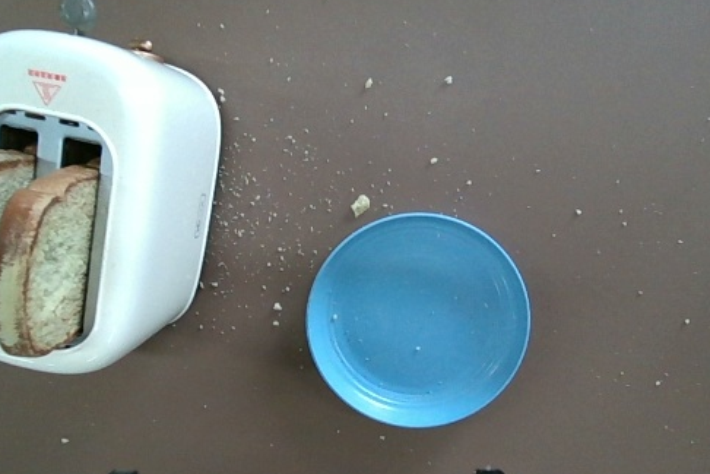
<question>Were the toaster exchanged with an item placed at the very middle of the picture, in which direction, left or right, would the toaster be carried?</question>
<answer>right</answer>
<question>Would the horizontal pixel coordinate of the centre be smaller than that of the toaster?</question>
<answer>no</answer>
